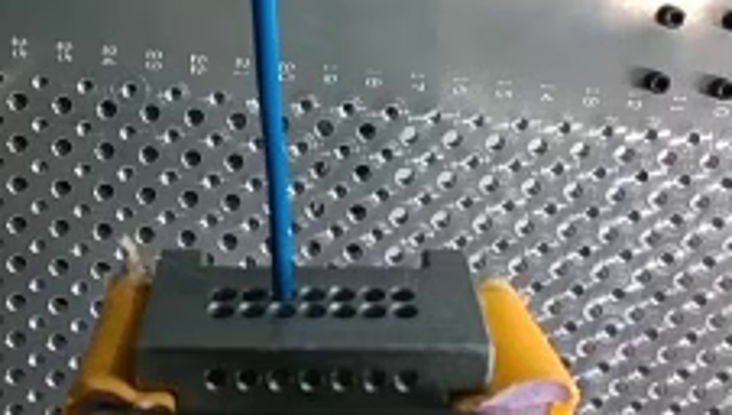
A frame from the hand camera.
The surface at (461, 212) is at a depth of 18.4 inches.
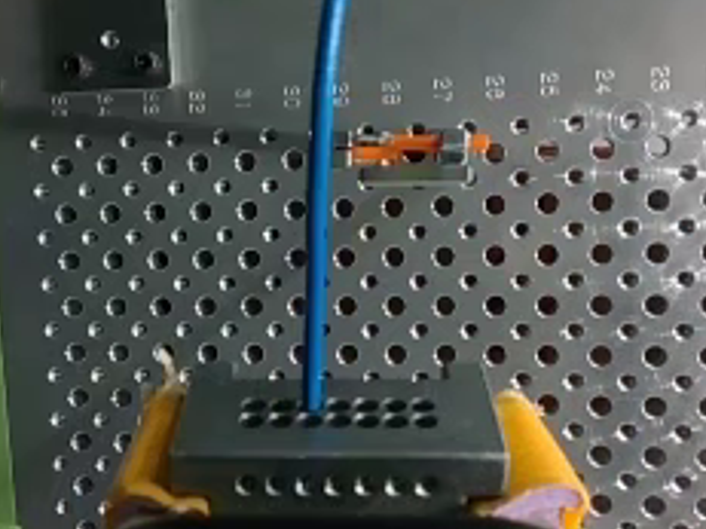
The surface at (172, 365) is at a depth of 15.2 inches.
